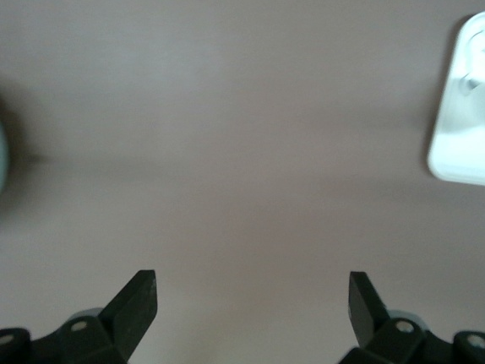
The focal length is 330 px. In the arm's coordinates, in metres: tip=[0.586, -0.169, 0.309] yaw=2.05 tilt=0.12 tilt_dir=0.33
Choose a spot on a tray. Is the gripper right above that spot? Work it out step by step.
Tray: pixel (460, 157)
Going straight down, the gripper lands at: (269, 164)
Error right in the image ≈ 0.265 m
Error up in the image ≈ 0.009 m
Image right, in the arm's axes = (cos(yaw), sin(yaw)) = (cos(2.05), sin(2.05)) = (-0.461, 0.887)
Image up, in the arm's axes = (-sin(yaw), cos(yaw)) = (-0.887, -0.461)
Move = error right × image right + error up × image up = 0.265 × (-0.461, 0.887) + 0.009 × (-0.887, -0.461) = (-0.130, 0.231) m
New position = tip + move = (0.586, -0.169) + (-0.130, 0.231) = (0.456, 0.062) m
Length of the move = √((-0.130)² + 0.231²) = 0.265 m
Lined up (within 0.02 m)? 0.265 ≥ 0.02, so no
